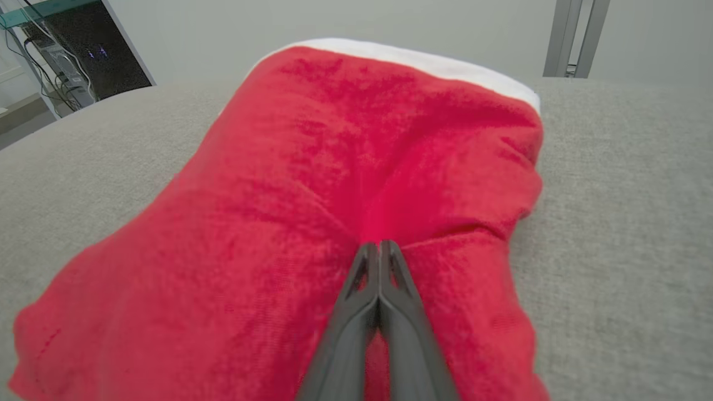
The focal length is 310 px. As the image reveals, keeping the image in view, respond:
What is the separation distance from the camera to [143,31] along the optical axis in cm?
87.5

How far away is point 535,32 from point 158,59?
3.030 ft

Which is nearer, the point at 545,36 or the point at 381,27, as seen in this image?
the point at 545,36

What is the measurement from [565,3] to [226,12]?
26.32 inches

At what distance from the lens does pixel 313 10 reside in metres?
0.627

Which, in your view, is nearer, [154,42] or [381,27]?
[381,27]

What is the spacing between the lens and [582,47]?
1.523 feet

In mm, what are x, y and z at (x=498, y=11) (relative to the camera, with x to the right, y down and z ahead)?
(223, -296, 486)

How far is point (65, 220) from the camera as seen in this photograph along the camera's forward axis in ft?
0.631

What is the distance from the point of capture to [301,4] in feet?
2.068

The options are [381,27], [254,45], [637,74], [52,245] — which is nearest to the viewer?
[52,245]

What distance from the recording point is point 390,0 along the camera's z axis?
550 millimetres

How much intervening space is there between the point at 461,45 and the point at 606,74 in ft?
0.766

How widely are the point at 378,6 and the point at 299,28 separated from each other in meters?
0.182

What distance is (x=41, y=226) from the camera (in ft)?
0.653

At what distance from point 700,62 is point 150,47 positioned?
117.5 centimetres

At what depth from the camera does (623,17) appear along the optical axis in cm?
42.3

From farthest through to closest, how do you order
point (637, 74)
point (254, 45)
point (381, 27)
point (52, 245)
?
point (254, 45) > point (381, 27) > point (637, 74) > point (52, 245)

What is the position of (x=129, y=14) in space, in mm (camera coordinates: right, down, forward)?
(-601, -493, 864)

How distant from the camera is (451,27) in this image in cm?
53.1

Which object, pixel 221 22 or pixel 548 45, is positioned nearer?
pixel 548 45

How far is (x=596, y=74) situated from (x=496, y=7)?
0.625 ft

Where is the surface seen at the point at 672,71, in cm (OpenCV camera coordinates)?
(46.6, -19.3, 42.5)
